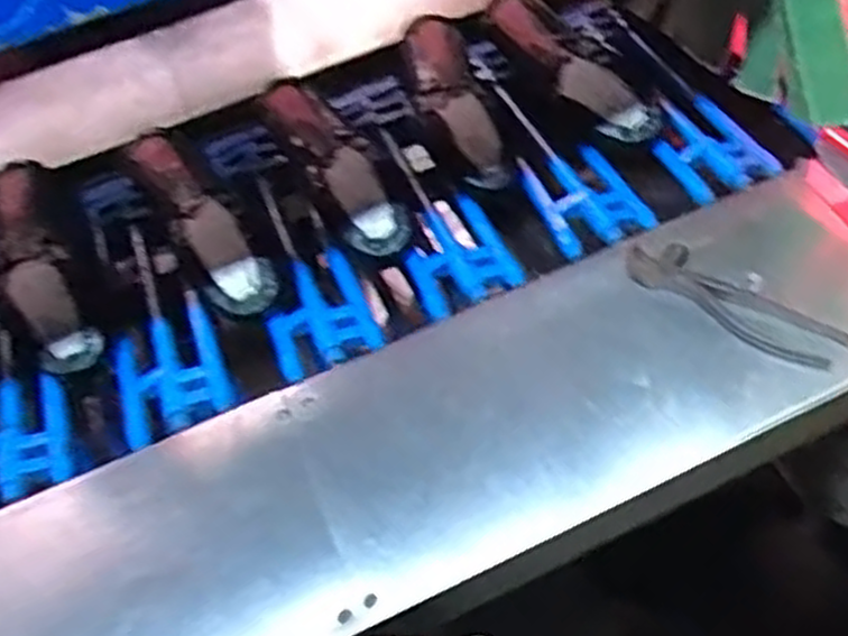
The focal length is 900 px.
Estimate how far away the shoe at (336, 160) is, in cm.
89.9
